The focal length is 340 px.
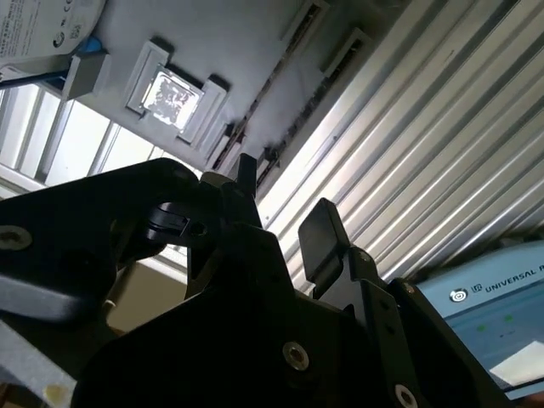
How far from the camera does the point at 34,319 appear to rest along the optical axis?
2.38 inches

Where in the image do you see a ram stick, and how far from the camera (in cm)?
(275,74), 25.0 cm

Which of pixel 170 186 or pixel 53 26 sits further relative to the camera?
pixel 53 26

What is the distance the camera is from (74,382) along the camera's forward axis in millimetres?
56

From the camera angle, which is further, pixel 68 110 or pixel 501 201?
pixel 501 201

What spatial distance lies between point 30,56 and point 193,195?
160 millimetres

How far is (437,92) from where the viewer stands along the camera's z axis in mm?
264

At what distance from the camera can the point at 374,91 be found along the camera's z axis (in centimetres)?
26.4

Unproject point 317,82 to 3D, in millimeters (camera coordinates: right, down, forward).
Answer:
(35, -91, 252)

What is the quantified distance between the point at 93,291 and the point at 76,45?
0.222 metres

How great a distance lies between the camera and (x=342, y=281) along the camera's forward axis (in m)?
0.111

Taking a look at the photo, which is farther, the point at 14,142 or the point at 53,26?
the point at 14,142

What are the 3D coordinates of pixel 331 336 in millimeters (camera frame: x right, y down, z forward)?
(14, 31, 79)

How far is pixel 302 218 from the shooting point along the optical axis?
1.059ft

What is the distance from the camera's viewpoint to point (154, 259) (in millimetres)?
348

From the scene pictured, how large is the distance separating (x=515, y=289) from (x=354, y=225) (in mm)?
169

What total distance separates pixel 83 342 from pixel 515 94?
12.81 inches

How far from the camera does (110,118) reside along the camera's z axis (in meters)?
0.269
